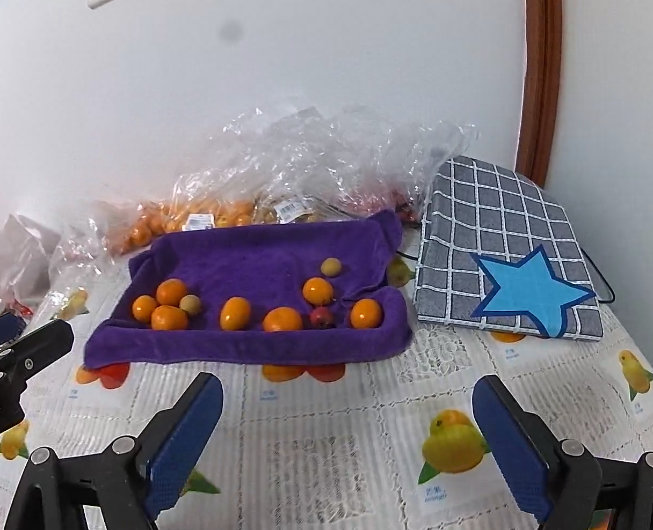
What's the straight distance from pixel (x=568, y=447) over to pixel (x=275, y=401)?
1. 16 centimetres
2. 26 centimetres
2
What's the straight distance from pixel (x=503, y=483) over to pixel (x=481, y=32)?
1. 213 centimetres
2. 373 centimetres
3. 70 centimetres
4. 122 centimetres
3
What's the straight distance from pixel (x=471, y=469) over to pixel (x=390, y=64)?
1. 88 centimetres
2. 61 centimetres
2
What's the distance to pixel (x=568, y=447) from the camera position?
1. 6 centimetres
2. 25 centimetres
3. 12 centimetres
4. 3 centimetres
1
